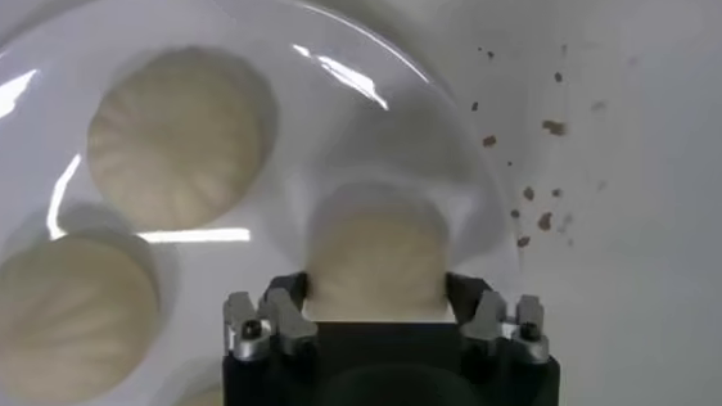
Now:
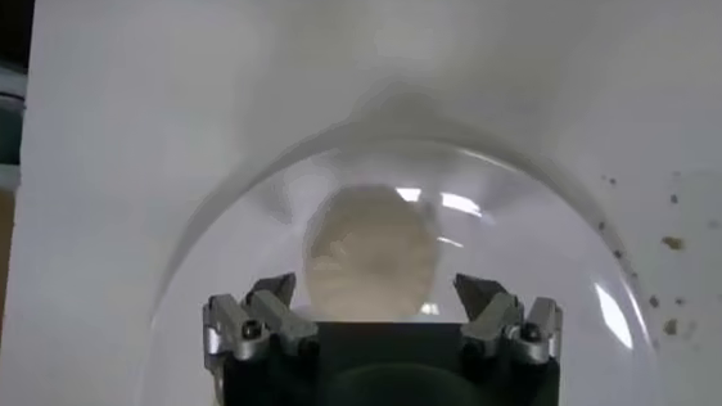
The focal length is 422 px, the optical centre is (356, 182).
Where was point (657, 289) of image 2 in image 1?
[532, 179]
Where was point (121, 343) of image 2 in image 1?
out of view
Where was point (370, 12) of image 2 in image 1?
out of view
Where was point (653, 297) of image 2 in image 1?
[528, 188]
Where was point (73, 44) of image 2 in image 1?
out of view
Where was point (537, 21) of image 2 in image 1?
out of view
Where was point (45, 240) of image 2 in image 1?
out of view
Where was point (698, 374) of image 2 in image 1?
[570, 270]
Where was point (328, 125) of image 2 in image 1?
out of view
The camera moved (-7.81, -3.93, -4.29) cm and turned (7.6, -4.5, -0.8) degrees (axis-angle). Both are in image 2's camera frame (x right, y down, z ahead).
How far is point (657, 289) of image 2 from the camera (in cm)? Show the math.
Same point in image 1: (532, 179)
Lens distortion: small
With the camera's turn undone = (532, 179) rotated by (-7.6, 4.5, 0.8) degrees = (574, 239)
Shift in x = 574 − 657 = -83 px
Pixels from centre = 574 − 356 = 218 px
Depth = (focal length × move right − pixels from centre × move ahead) ÷ shift = (422 × (-7.81) − 218 × (-4.29)) ÷ (-83) = (-3295.82 − (-935.22)) ÷ (-83) = -2360.6 ÷ (-83) = 28.4 cm
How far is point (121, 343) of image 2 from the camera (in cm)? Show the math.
Same point in image 1: out of view, so can't triangulate
Depth by eye ≈ 27.5 cm
